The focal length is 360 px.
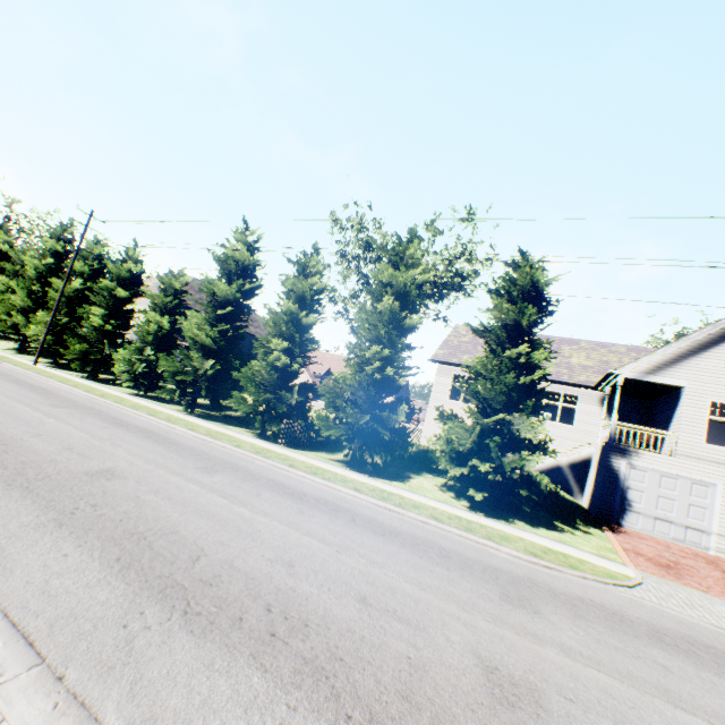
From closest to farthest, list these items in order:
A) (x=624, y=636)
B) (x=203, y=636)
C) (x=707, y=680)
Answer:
1. (x=203, y=636)
2. (x=707, y=680)
3. (x=624, y=636)

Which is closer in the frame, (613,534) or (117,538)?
(117,538)

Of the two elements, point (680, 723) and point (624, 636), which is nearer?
point (680, 723)

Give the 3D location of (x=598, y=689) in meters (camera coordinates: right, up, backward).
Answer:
(2.94, -4.07, -4.51)

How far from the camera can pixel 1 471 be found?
6402 mm

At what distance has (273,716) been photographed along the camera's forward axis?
2.98 m

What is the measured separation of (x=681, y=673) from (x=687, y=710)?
1.17 m

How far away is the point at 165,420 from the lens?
15.9 m

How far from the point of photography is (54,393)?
1620 centimetres

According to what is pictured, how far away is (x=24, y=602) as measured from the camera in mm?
3520

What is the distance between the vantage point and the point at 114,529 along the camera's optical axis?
538cm

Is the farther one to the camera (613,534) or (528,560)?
(613,534)

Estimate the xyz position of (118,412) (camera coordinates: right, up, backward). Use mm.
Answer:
(-10428, -2153, -15484)

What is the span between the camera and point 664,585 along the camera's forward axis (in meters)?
9.95

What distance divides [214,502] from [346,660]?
4771 mm

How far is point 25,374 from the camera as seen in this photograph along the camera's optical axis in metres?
20.2

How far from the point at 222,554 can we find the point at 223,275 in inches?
786

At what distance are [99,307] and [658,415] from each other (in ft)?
120

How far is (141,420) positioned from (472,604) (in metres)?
14.3

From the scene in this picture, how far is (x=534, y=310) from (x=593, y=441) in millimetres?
12070

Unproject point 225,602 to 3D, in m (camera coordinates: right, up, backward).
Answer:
(-1.63, -2.86, -4.32)

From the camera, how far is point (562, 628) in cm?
592

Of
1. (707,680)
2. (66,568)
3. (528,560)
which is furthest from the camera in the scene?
(528,560)
